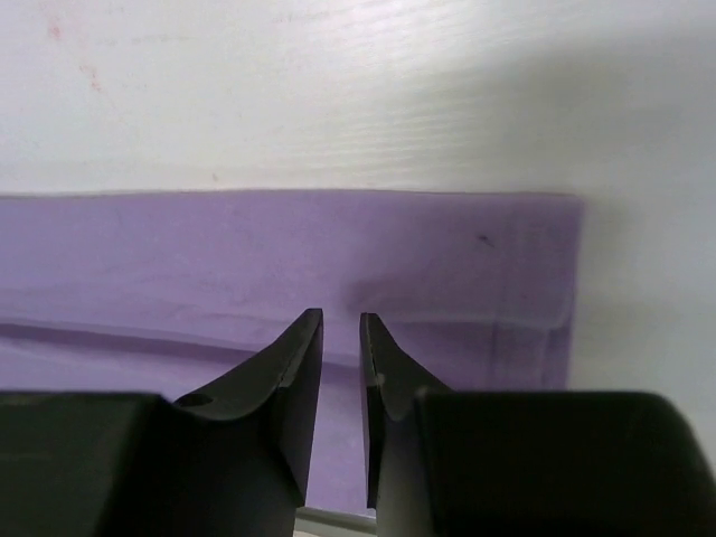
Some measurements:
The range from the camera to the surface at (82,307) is 253mm.
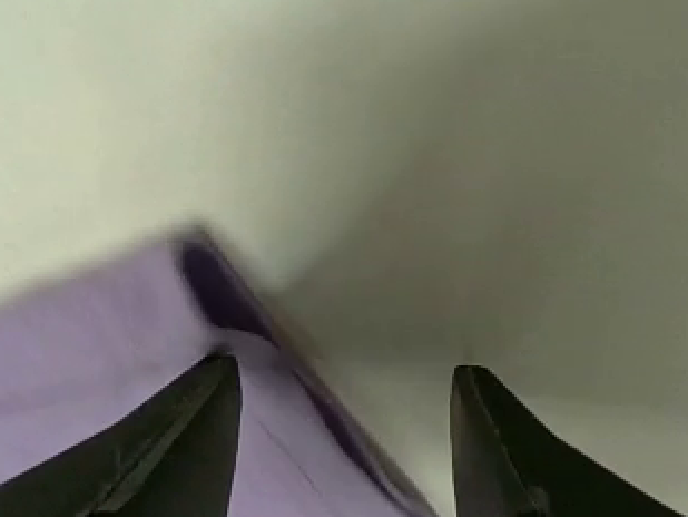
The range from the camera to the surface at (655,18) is 113mm.
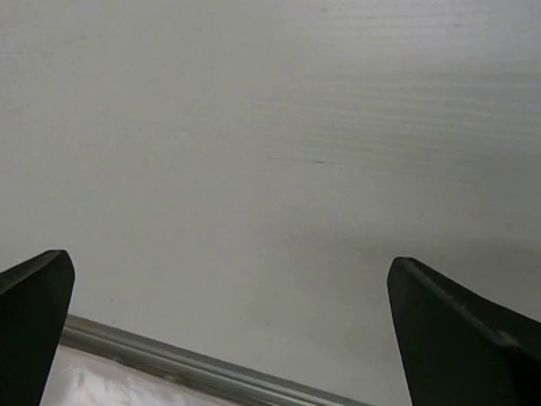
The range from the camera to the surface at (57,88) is 363mm.
